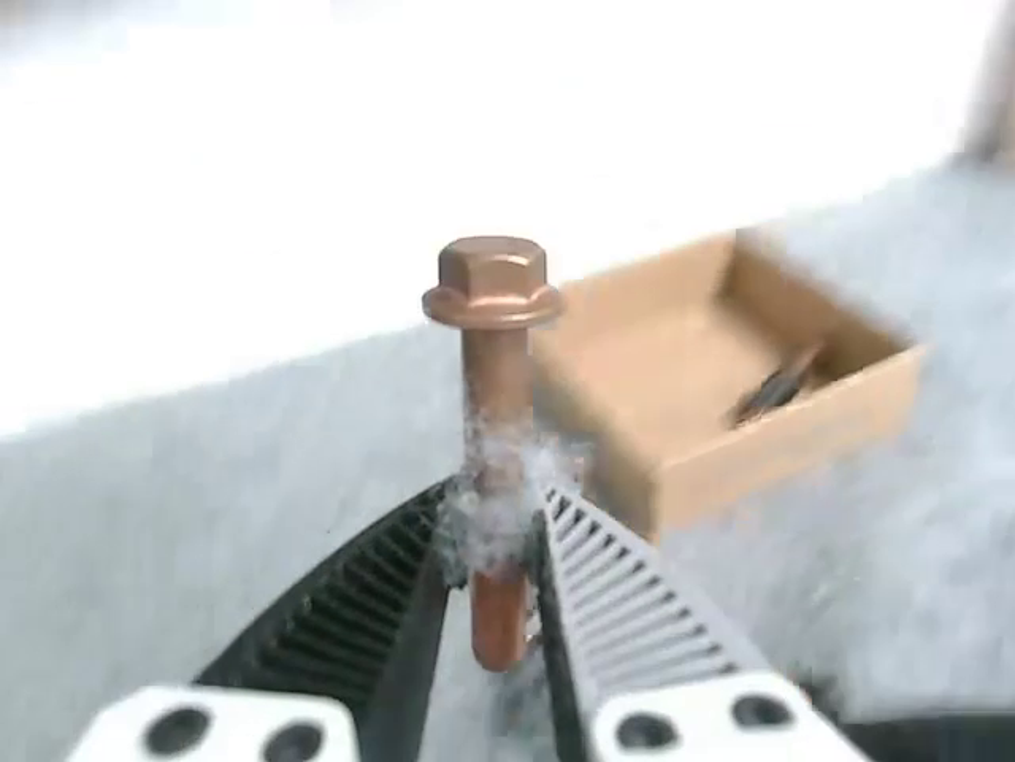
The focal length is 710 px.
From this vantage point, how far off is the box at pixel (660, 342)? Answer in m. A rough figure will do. 0.46 m
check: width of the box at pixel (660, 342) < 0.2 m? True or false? True
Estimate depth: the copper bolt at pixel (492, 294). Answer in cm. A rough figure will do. 11 cm
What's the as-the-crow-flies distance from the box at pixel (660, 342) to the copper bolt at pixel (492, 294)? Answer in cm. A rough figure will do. 36 cm
